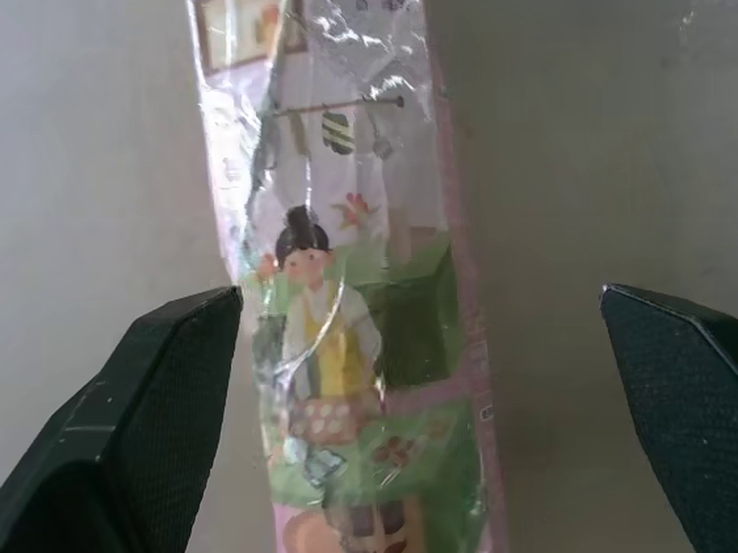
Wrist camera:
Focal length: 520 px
**Which one is more in the foreground, the spot at pixel (x=117, y=392) or the spot at pixel (x=437, y=336)? Reply in plain English.**
The spot at pixel (x=117, y=392) is nearer.

**Compute the depth of the spot at pixel (x=310, y=314) in camera coordinates. Reply in plain English.**
The camera is 11.7cm from the spot at pixel (x=310, y=314).

**Which is farther away in this picture, the spot at pixel (x=109, y=393) or the spot at pixel (x=330, y=17)? Reply in plain English.**
The spot at pixel (x=330, y=17) is further.

**The spot at pixel (x=330, y=17) is how far from the spot at pixel (x=117, y=392)? Reply in plain English.**
Somewhere around 9.0cm.

**Guess how far the spot at pixel (x=310, y=373) is from the lens. Reply in plain English.**
The camera is 11.8cm from the spot at pixel (x=310, y=373).

**Find the depth of the spot at pixel (x=482, y=531). Reply in plain English.**
I'd say 12.7cm.

**Could you tell me how far apart the spot at pixel (x=482, y=531) and the spot at pixel (x=310, y=373) really are? Reply in plain English.**
Approximately 5.9cm.

